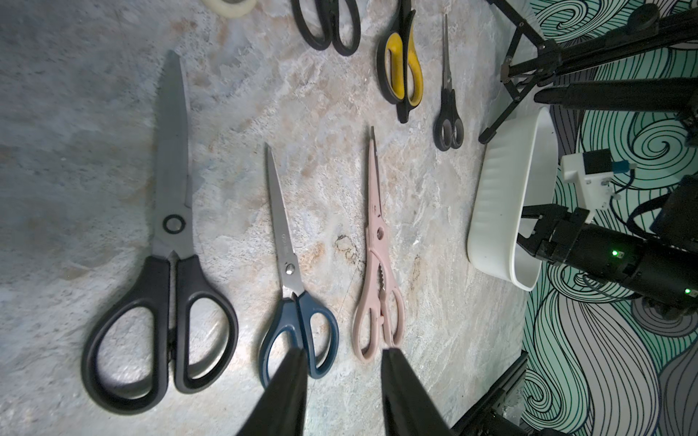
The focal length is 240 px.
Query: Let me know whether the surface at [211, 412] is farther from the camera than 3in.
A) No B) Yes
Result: B
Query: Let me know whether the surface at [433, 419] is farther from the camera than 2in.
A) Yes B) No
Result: A
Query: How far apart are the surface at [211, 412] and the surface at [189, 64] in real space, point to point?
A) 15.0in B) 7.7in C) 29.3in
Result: B
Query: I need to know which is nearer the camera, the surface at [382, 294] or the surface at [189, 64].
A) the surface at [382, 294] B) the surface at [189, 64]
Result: B
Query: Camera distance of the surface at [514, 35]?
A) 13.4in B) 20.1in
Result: A
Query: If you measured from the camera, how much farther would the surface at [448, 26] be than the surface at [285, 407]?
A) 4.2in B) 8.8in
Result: B
